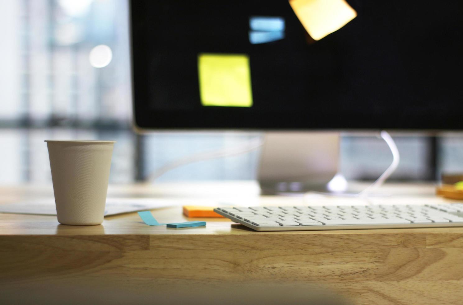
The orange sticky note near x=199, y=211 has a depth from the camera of 0.730 meters.
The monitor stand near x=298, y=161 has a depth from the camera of 1.076 meters.
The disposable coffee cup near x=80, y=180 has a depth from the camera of 0.672 meters.
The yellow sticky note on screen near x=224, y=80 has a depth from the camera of 0.973 meters.
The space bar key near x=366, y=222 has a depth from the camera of 0.667 meters.
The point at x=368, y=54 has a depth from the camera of 0.996 meters.
